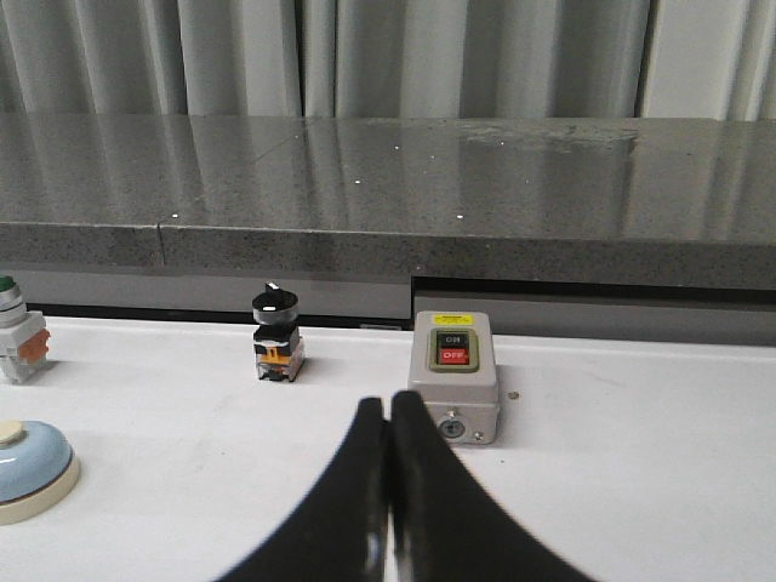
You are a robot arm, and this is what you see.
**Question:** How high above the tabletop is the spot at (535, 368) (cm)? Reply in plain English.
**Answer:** It's 0.0 cm up.

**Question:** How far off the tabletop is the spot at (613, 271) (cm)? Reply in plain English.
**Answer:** It's 6.9 cm up.

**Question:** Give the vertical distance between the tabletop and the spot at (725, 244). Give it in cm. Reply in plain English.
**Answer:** It's 9.5 cm up.

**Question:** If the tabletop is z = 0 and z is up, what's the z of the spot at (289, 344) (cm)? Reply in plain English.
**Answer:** It's 3.5 cm up.

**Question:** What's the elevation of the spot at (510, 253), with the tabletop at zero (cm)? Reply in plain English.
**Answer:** It's 8.2 cm up.

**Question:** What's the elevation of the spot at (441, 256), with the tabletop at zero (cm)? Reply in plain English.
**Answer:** It's 7.7 cm up.

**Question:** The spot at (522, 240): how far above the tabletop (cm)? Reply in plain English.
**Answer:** It's 9.3 cm up.

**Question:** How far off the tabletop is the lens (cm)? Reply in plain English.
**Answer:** The camera is at 26.6 cm.

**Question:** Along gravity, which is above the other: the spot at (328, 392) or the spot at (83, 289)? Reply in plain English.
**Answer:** The spot at (83, 289) is higher.

